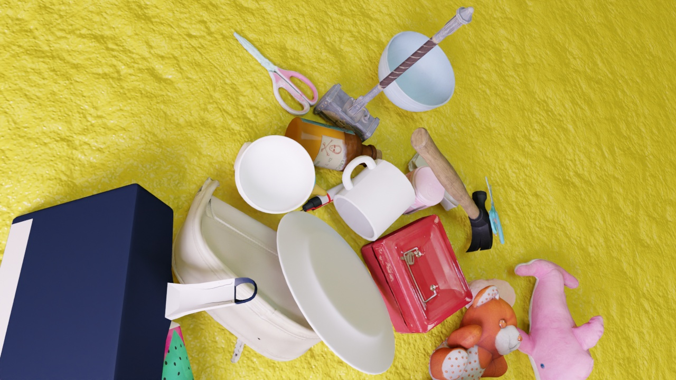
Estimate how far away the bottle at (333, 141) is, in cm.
76.6
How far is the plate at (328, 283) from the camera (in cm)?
64.9
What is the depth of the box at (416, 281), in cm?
76.1
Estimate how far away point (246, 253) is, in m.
0.579
